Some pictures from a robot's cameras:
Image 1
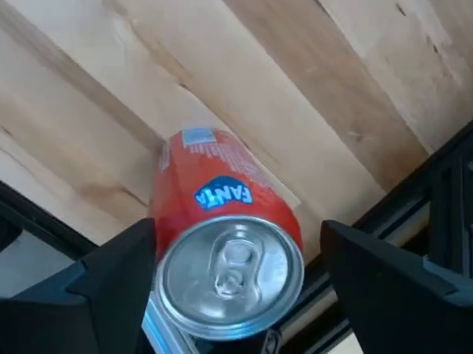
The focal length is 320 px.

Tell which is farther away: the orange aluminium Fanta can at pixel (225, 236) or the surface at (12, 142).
the surface at (12, 142)
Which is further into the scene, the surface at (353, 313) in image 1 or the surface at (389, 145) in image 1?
the surface at (389, 145) in image 1
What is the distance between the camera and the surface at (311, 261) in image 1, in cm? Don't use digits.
twenty-eight centimetres
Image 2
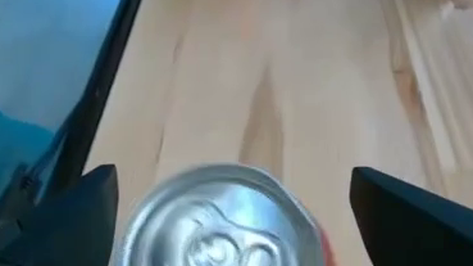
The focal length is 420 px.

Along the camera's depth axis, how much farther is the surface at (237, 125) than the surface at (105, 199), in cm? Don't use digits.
twenty centimetres
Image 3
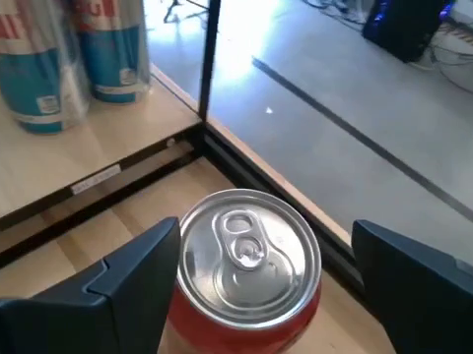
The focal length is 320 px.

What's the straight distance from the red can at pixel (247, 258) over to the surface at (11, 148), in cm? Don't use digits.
twenty centimetres
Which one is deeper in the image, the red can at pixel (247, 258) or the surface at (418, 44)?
the surface at (418, 44)
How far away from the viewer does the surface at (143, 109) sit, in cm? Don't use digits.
twenty-seven centimetres
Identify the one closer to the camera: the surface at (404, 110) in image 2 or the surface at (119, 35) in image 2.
the surface at (404, 110) in image 2
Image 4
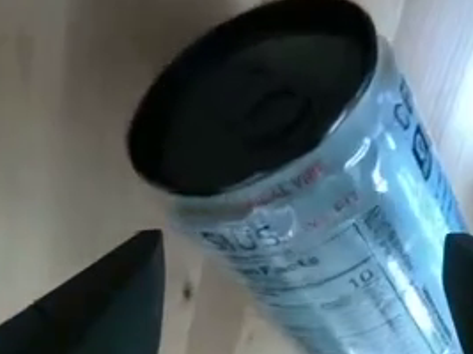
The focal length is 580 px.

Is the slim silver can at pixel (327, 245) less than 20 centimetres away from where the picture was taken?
yes
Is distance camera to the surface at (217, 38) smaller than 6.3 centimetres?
no
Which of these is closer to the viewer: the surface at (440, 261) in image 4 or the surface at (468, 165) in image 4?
the surface at (440, 261) in image 4
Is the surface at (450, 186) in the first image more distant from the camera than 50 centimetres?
no
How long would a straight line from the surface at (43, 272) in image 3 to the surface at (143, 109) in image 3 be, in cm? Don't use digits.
fourteen centimetres
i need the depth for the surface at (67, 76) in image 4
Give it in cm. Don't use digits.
thirteen centimetres
